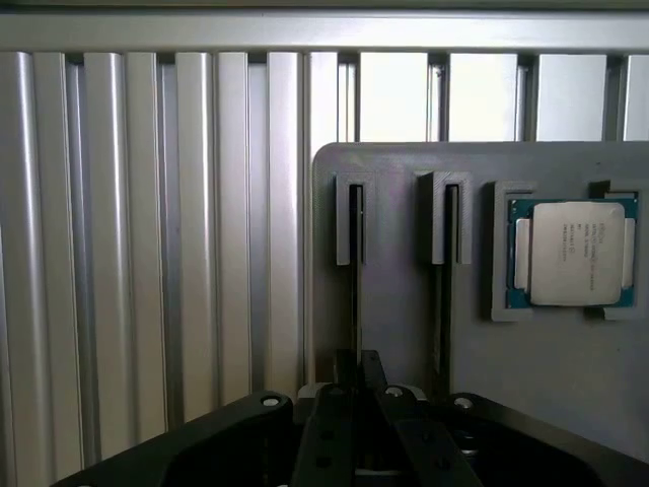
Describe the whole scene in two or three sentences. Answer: A grey plate with several raised holders rests on a surface of ribbed silver metal profiles. A computer processor with a metal lid and a green-blue circuit board edge sits in a holder on the right, while two narrow slots stand to its left. The black fingers of a gripper reach in from the bottom of the view.
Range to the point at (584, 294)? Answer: 0.160 m
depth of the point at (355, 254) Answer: 0.156 m
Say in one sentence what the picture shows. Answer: The picture shows a wrist or gripper camera's view of a computer chip seated in a grey fixture, with slotted holders beside it and grooved silver metal underneath.
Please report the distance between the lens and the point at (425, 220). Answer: 0.160 m
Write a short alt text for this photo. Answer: A black gripper over a grey fixture holding a computer processor on a ribbed metal surface.
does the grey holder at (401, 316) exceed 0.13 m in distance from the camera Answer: yes
